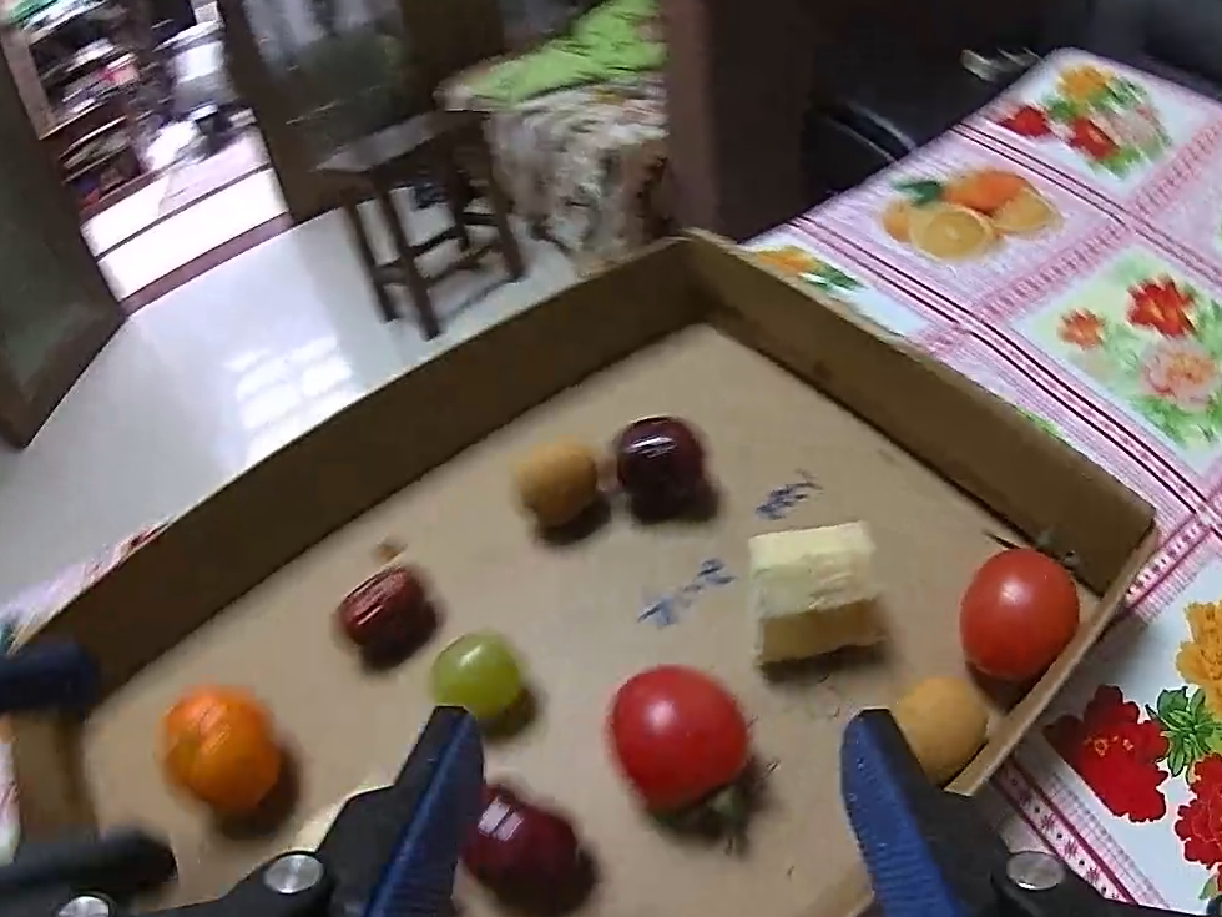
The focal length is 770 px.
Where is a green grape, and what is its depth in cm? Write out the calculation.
Location: (476, 674)
Endpoints: (436, 656), (521, 692)
Size in the image = √((521 − 436)² + (692 − 656)²) = 92 px
Physical size ≈ 2.4 cm
Distance = focal length × physical size ÷ size in the image = 770 × 2.4 ÷ 92 = 20.1 cm
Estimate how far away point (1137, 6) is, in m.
0.96
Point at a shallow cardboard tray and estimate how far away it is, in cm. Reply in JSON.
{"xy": [888, 366], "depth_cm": 23.4}
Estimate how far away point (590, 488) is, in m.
0.23
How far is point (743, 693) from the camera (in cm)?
19.6
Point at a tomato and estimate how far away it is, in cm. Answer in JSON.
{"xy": [678, 740], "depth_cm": 16.2}
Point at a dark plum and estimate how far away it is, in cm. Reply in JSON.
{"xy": [520, 846], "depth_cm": 15.4}
